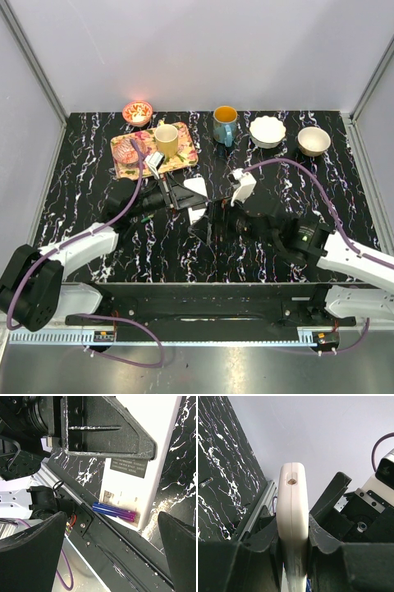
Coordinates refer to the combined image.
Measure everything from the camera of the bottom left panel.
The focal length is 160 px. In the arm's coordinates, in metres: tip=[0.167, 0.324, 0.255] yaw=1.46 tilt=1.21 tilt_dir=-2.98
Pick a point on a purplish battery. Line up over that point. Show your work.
Purplish battery: at (113, 511)
Where the gripper would land: (113, 516)
Gap right in the image ~ 0.001 m
Gap up in the image ~ 0.005 m
Image right, in the arm's axes = (cos(yaw), sin(yaw)) = (cos(1.46), sin(1.46)) = (0.111, 0.994)
Image up, in the arm's axes = (-sin(yaw), cos(yaw)) = (-0.994, 0.111)
Move = gap right * image right + gap up * image up = 0.001 * (0.111, 0.994) + 0.005 * (-0.994, 0.111) = (-0.005, 0.002) m
New position = tip + move = (0.167, 0.324) + (-0.005, 0.002) = (0.162, 0.326) m
Distance to move = sqrt((-0.005)**2 + 0.002**2) = 0.005 m
Lined up before moving (within 0.02 m)? 0.005 < 0.02, so yes
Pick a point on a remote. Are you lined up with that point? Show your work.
Remote: at (123, 491)
Where the gripper would land: (113, 516)
Gap right in the image ~ 0.014 m
Gap up in the image ~ 0.022 m
Image right, in the arm's axes = (cos(yaw), sin(yaw)) = (cos(1.46), sin(1.46)) = (0.111, 0.994)
Image up, in the arm's axes = (-sin(yaw), cos(yaw)) = (-0.994, 0.111)
Move = gap right * image right + gap up * image up = 0.014 * (0.111, 0.994) + 0.022 * (-0.994, 0.111) = (-0.020, 0.016) m
New position = tip + move = (0.167, 0.324) + (-0.020, 0.016) = (0.147, 0.340) m
Distance to move = sqrt((-0.020)**2 + 0.016**2) = 0.026 m
Lined up (within 0.02 m)? 0.026 >= 0.02, so no
